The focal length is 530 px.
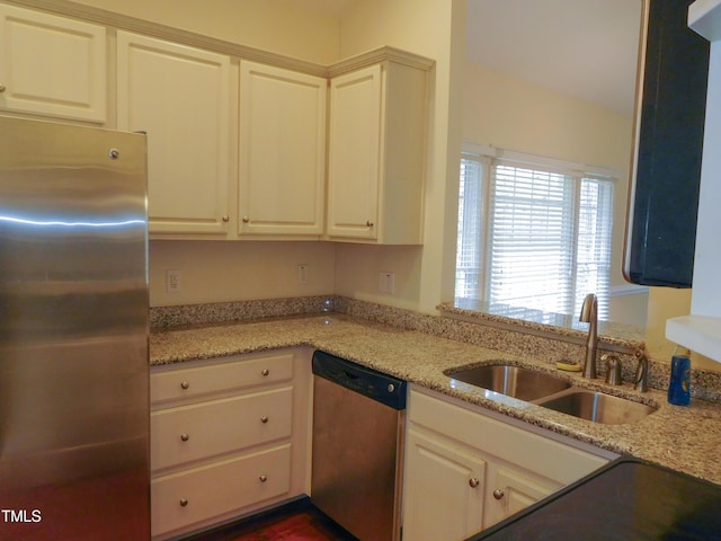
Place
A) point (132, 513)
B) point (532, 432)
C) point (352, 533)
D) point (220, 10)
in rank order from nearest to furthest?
1. point (532, 432)
2. point (132, 513)
3. point (352, 533)
4. point (220, 10)

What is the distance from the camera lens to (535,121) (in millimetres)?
4172

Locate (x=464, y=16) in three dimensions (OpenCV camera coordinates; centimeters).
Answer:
(51, -124, 258)

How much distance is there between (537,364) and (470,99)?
2233mm

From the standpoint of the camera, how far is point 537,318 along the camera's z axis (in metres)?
2.33

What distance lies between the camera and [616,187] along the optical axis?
5.13 metres

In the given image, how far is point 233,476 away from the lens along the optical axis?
7.61 ft

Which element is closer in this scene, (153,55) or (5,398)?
(5,398)

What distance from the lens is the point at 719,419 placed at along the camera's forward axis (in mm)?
1533

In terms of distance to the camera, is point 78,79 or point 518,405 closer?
point 518,405

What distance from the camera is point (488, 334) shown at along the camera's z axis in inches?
93.2

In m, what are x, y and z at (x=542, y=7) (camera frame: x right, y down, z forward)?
(1.12, -1.62, 3.26)

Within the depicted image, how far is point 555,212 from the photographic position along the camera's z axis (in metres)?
4.52

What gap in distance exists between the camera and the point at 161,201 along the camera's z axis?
231 cm

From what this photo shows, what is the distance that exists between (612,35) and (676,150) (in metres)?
3.56

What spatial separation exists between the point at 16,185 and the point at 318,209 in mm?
1474

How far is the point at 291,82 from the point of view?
266 cm

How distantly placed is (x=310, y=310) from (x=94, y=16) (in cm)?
182

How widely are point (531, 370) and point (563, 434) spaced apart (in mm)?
649

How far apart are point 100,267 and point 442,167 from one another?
1602 millimetres

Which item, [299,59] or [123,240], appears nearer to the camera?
[123,240]

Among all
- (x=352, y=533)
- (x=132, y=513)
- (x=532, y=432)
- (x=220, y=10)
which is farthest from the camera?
(x=220, y=10)

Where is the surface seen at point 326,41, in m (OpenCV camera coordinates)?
(-0.20, -1.36, 3.14)
